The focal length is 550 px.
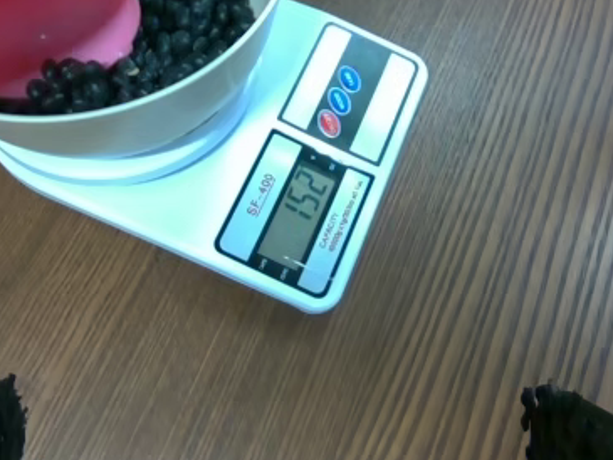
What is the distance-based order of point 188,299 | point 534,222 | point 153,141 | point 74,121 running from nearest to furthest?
point 74,121 → point 153,141 → point 188,299 → point 534,222

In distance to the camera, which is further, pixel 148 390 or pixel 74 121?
pixel 148 390

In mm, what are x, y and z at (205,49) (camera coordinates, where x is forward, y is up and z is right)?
(238, 80, -45)

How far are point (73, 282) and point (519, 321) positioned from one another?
8.55 inches

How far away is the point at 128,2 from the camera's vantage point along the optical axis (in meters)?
0.220

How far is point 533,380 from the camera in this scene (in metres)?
0.260

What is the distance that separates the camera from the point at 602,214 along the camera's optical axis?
0.291 meters

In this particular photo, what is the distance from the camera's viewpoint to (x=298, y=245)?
0.831ft

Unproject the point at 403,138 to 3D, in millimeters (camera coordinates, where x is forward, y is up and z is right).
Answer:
(280, 47, 50)

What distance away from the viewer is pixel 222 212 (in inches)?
9.89

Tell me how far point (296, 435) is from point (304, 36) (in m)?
0.199

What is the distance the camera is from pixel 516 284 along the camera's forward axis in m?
0.275

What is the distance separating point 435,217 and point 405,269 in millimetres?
33

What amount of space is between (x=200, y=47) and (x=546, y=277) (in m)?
0.201

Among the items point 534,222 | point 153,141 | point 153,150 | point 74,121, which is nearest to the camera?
point 74,121

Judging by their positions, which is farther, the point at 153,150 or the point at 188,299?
the point at 188,299

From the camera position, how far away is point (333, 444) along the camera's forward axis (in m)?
0.244

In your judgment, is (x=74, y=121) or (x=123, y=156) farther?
(x=123, y=156)

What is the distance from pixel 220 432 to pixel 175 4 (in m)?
0.195

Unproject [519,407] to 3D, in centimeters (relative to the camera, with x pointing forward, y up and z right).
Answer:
(25.6, -8.2, 9.9)

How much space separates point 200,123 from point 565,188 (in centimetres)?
19.7

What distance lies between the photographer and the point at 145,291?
0.854 ft

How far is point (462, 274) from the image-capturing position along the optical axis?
0.274 metres
